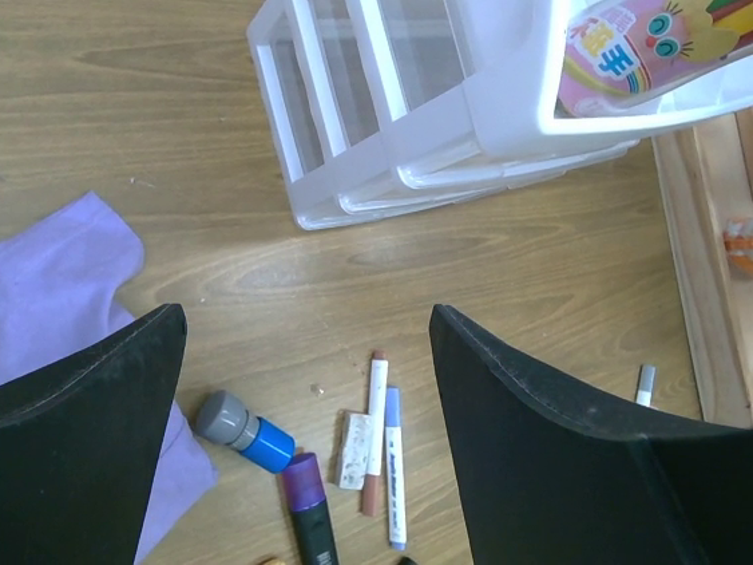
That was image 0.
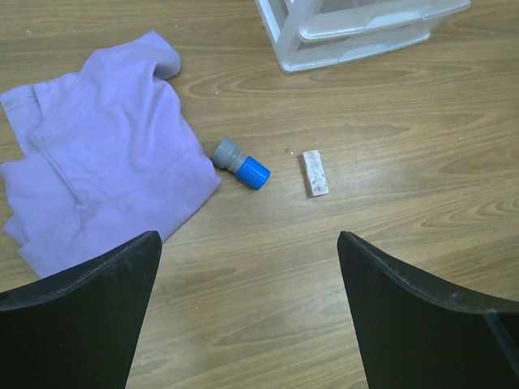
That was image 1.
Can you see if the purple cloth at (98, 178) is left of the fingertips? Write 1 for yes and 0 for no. 1
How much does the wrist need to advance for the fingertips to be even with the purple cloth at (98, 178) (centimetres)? It's 12.9 cm.
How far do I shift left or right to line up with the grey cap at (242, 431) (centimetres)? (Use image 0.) My estimate is 4.9 cm left.
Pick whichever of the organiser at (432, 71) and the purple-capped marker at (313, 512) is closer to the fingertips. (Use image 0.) The organiser is closer.
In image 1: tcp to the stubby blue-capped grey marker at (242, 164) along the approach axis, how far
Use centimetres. 16.6 cm or so.
